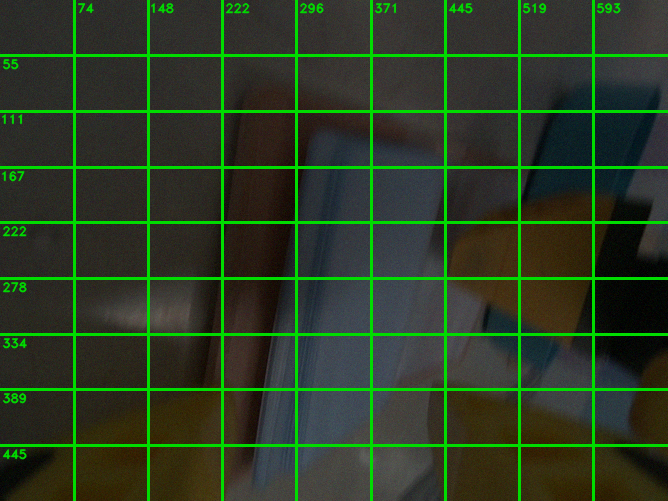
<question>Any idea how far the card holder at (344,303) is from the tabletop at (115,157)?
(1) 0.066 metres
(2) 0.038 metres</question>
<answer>1</answer>
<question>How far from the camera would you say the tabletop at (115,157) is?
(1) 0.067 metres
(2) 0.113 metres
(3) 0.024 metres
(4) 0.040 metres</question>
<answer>1</answer>
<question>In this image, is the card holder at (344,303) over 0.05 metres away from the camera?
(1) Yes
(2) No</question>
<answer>1</answer>
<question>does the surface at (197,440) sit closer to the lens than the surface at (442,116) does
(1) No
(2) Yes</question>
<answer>2</answer>
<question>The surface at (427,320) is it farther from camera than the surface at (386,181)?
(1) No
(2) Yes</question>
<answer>2</answer>
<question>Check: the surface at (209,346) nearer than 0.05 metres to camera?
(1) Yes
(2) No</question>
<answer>2</answer>
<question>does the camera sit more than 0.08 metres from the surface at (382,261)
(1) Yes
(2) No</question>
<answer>1</answer>
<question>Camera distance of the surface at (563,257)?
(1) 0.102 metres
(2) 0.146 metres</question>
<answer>2</answer>
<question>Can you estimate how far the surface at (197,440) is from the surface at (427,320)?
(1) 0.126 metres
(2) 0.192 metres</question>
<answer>1</answer>
